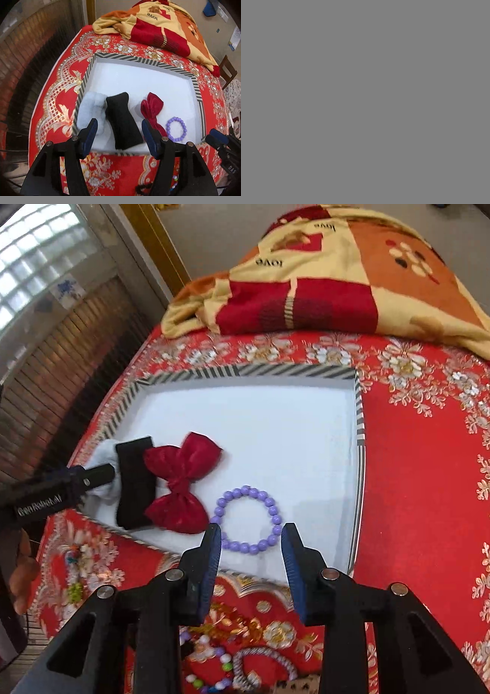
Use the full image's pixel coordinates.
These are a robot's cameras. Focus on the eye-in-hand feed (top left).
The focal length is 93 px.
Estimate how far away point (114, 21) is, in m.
0.298
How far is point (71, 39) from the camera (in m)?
0.425
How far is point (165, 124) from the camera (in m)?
0.199
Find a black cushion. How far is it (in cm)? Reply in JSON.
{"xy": [123, 120], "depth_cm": 16.0}
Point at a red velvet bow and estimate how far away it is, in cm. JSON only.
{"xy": [151, 108], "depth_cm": 18.8}
